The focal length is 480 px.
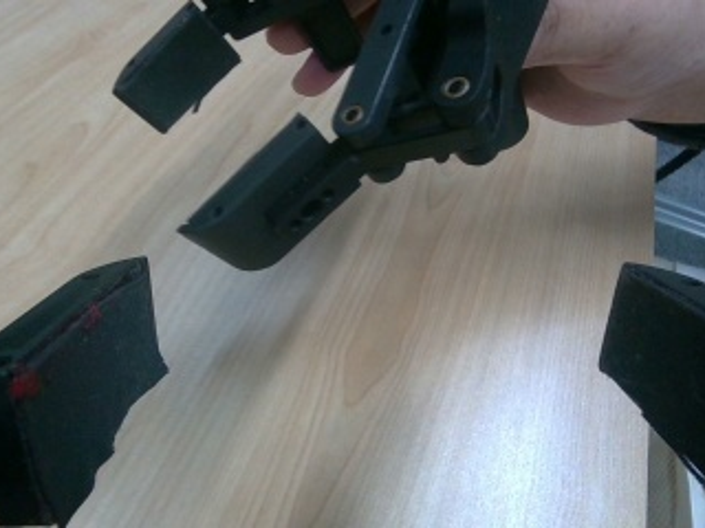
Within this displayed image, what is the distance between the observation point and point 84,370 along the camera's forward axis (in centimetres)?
6.6

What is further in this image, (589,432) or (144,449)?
(589,432)

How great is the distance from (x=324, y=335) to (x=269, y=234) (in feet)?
0.395

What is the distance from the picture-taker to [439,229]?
27.5cm

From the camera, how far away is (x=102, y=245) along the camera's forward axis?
0.244 metres

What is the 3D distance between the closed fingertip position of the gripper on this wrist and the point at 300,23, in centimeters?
10.4

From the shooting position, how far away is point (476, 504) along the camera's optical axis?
0.192 meters

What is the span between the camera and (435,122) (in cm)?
10.6

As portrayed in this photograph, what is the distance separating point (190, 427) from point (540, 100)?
0.192 metres

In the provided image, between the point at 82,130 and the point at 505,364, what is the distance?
0.929 ft

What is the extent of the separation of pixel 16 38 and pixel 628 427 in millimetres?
464

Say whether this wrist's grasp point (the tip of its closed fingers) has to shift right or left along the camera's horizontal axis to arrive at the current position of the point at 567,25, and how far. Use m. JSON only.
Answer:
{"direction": "right", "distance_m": 0.055}

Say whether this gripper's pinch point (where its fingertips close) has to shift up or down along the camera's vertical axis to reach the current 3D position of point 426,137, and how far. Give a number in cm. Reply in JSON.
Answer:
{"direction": "up", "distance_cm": 3.5}

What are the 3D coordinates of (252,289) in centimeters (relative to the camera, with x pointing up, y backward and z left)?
(-1.3, -23.9, 5.0)

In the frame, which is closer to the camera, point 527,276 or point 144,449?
point 144,449

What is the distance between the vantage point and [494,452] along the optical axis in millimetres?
205

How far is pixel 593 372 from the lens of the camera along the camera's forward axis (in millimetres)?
232

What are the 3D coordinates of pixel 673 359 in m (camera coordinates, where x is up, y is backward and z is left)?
(-0.015, -0.078, -0.051)

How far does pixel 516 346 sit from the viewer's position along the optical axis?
236mm

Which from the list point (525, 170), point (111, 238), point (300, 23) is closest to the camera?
point (300, 23)

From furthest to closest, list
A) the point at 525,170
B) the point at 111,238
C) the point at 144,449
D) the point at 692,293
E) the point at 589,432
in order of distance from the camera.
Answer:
the point at 525,170
the point at 111,238
the point at 589,432
the point at 144,449
the point at 692,293

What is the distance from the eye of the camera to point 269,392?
208mm

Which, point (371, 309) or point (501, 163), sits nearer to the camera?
point (371, 309)

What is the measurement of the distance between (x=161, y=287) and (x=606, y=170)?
286mm

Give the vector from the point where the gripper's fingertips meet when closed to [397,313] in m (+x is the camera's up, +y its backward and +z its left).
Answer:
(-0.017, -0.125, -0.017)

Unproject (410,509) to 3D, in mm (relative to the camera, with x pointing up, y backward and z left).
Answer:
(-96, -188, -23)

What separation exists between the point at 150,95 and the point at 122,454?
138mm
